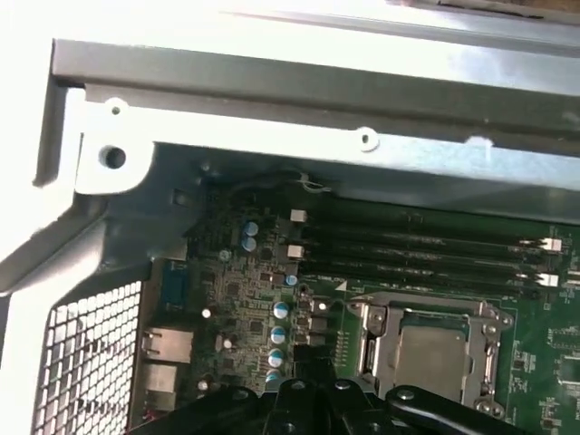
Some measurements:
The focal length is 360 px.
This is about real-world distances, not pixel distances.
Query: If I drew a straight line from pixel (42, 120) to pixel (567, 232), how long would it be?
Result: 0.270 meters
Query: How far is it from pixel (142, 367) over to pixel (483, 220)?
Result: 0.214 meters
Query: Say which is nearer to the lens: pixel (483, 220) or pixel (565, 121).
Result: pixel (565, 121)
